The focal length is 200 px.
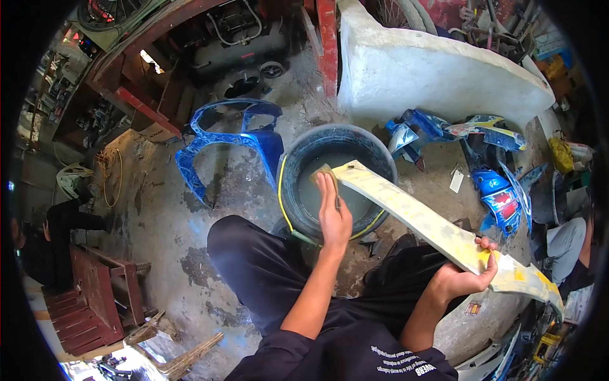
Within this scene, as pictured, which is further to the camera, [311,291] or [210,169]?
[210,169]

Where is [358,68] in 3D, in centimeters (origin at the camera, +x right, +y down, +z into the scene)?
(13.5, -34.2, 42.6)

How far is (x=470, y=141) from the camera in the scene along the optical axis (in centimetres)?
65.9

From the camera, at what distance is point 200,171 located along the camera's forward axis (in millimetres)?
871

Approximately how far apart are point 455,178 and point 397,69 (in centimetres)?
54.5

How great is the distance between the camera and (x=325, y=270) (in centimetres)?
38.1

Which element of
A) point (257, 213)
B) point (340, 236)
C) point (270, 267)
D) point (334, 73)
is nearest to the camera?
point (270, 267)

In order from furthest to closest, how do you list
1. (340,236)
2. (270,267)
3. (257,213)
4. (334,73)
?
(257,213) > (334,73) > (340,236) > (270,267)

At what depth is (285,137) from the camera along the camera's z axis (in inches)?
33.20

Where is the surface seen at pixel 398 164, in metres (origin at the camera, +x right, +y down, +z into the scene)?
(0.376, -0.134, 0.741)

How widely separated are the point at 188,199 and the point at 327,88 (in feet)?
2.735

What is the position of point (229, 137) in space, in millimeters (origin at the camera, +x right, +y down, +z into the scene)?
(-247, -184, 558)

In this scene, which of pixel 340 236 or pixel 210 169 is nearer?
pixel 340 236

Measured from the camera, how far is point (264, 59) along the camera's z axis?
2.495 feet

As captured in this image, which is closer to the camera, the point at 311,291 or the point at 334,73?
the point at 311,291

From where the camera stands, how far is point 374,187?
379 millimetres

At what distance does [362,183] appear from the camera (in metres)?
0.393

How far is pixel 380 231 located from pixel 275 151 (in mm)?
493

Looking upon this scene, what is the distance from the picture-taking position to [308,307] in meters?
0.352

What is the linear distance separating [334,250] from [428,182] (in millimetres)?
577

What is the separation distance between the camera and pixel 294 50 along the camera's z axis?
2.920 feet

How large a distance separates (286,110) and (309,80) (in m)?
0.199

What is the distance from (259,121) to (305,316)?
2.685 feet
